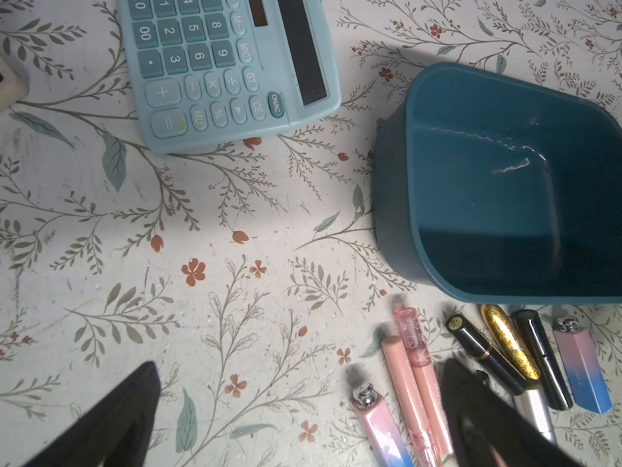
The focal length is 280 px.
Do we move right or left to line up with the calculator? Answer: Left
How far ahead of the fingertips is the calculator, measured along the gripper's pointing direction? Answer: Roughly 180 millimeters
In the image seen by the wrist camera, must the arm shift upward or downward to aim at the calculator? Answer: Up
